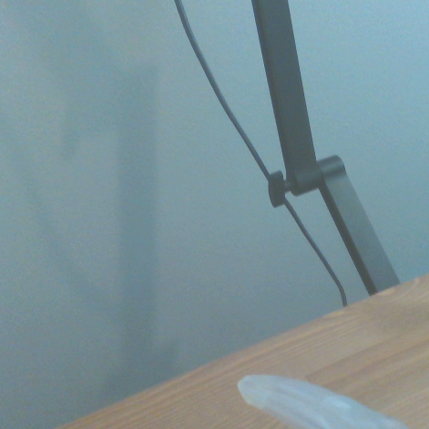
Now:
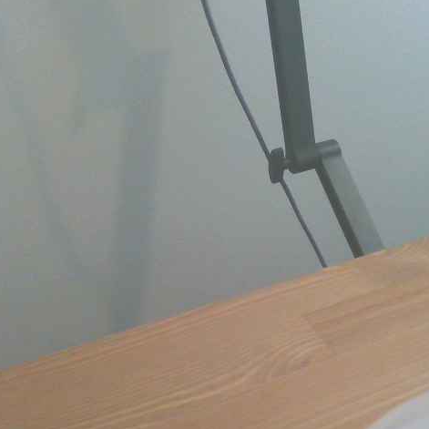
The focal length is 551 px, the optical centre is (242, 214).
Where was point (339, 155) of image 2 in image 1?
[343, 173]
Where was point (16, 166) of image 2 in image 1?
[9, 197]
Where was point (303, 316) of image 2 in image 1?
[307, 377]
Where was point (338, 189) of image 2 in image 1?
[343, 212]
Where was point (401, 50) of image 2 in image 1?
[407, 42]
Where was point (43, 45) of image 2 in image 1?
[25, 73]
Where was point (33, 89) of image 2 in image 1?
[19, 119]
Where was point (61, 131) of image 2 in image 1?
[52, 158]
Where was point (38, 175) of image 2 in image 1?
[33, 204]
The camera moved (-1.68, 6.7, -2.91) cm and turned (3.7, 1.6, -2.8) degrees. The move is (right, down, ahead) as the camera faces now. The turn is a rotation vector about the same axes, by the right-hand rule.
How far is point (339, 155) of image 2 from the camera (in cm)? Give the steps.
Same point in image 1: (343, 173)
Lens distortion: small
Corrected for the turn = (343, 173) rotated by (-3.7, -1.6, 2.8) degrees = (328, 213)
Parallax in y = 213 − 155 = 58 px
Pixels from centre = 213 − 214 = -1 px
Depth = (focal length × move down − pixels from centre × move ahead) ÷ parallax = (551 × 6.7 − (-1) × (-2.91)) ÷ 58 = (3691.7 − 2.91) ÷ 58 = 3688.79 ÷ 58 = 63.6 cm
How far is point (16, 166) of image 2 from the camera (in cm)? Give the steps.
Same point in image 1: (9, 197)
Lens distortion: small
Corrected for the turn = (9, 197) rotated by (-3.7, -1.6, 2.8) degrees = (-9, 221)
Parallax in y = 221 − 166 = 55 px
Pixels from centre = 221 − 214 = 7 px
Depth = (focal length × move down − pixels from centre × move ahead) ÷ parallax = (551 × 6.7 − 7 × (-2.91)) ÷ 55 = (3691.7 − (-20.37)) ÷ 55 = 3712.07 ÷ 55 = 67.5 cm
